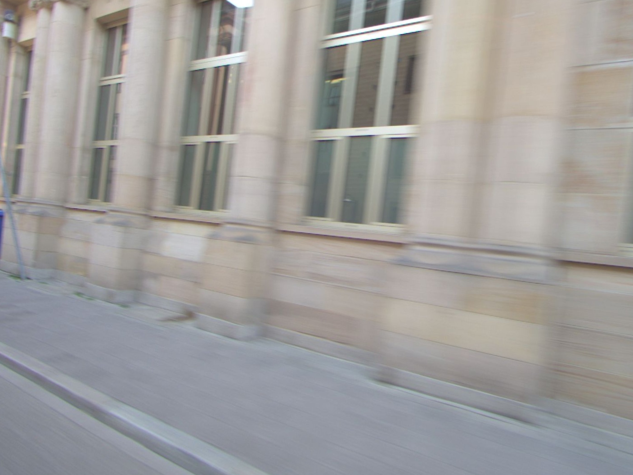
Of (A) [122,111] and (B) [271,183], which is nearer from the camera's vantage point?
(B) [271,183]

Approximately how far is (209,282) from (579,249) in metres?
4.67

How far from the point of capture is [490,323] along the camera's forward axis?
4.07m

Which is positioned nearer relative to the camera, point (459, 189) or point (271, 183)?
point (459, 189)

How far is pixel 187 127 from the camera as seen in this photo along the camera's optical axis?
847 cm

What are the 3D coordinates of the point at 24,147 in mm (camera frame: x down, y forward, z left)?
(-1883, 10323, 6378)

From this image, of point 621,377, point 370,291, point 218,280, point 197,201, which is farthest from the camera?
point 197,201

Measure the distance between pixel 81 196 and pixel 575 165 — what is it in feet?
31.2

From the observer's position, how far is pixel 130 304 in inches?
313

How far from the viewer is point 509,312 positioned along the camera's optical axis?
3969mm

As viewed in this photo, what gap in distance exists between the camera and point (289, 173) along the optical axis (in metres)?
6.46

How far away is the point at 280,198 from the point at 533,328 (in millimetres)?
3888

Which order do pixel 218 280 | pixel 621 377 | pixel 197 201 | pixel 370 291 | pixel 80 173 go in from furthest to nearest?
pixel 80 173 → pixel 197 201 → pixel 218 280 → pixel 370 291 → pixel 621 377

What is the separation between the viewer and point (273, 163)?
637 centimetres

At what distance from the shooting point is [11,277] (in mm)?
9706

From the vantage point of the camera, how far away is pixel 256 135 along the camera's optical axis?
6.30 m

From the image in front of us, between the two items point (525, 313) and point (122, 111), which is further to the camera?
point (122, 111)

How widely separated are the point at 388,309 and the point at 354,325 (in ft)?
2.60

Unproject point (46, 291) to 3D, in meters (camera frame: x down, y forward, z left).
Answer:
(0.97, 8.62, 5.01)

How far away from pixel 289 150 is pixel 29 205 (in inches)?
274

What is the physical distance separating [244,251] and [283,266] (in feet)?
1.84

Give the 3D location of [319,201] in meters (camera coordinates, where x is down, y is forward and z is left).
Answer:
(-0.50, 6.40, -0.05)

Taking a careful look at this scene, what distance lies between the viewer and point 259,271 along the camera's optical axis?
6157 millimetres
